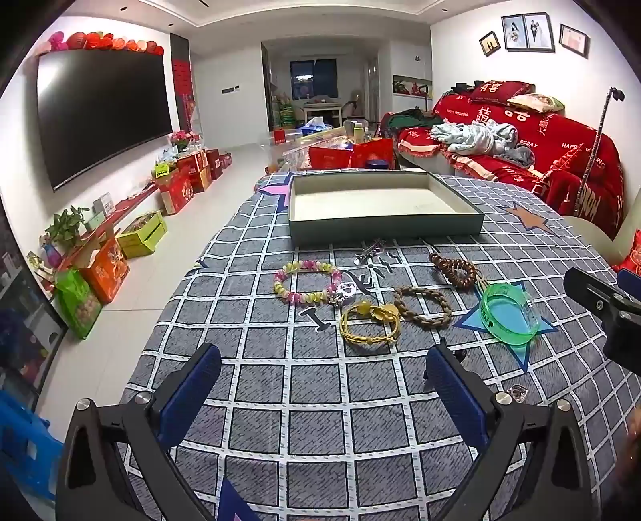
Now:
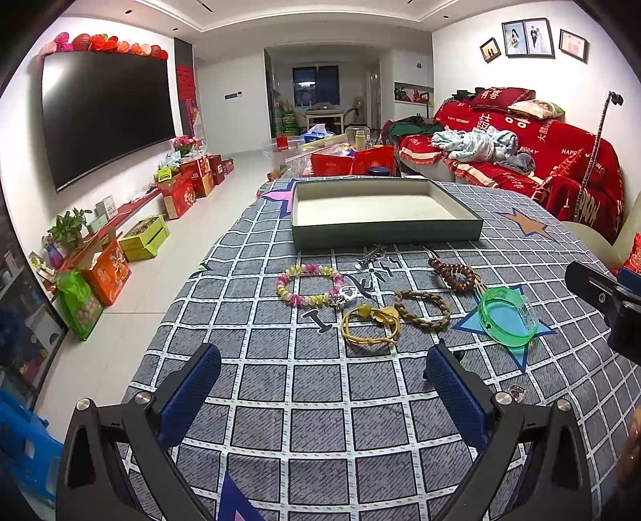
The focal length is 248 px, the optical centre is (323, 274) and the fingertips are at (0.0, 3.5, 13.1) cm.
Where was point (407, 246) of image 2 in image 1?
[407, 240]
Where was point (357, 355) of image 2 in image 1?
[356, 354]
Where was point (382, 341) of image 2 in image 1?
[382, 340]
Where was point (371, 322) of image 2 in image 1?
[371, 320]
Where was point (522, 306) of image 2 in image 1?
[524, 303]
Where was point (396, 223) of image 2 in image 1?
[395, 217]
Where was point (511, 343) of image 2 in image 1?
[513, 341]
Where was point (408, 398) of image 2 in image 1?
[408, 399]
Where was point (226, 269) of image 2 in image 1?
[222, 266]
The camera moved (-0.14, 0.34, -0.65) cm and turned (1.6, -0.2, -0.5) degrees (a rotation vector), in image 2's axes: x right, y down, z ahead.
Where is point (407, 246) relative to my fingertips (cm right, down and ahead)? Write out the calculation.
Same point in image 1: (407, 240)
Lens distortion: small
Without the rotation = (407, 240) rotated by (-1.6, 0.2, 0.5) degrees = (408, 248)
Shift in y = 248 - 246 = 2 px, too small to triangulate
Depth ~ 32.9 cm
Right of the camera ~ 11.7 cm
Down from the camera ~ -3.9 cm
Offset = (right, down, depth) - fingertips = (11.7, -3.9, 32.9) - (0.0, 3.5, 13.1) = (11.7, -7.4, 19.8) cm
Would the fingertips close on that exact spot? no
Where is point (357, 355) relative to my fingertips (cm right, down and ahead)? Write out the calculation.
Same point in image 1: (356, 354)
Lens distortion: small
Without the rotation = (356, 354) rotated by (-1.6, 0.2, 0.5) degrees = (356, 362)
Shift in y = 362 - 355 = 7 px, too small to triangulate
Depth ~ 19.6 cm
Right of the camera ~ 2.8 cm
Down from the camera ~ 6.7 cm
Offset = (right, down, depth) - fingertips = (2.8, 6.7, 19.6) - (0.0, 3.5, 13.1) = (2.8, 3.2, 6.5) cm
Would the fingertips close on that exact spot? no
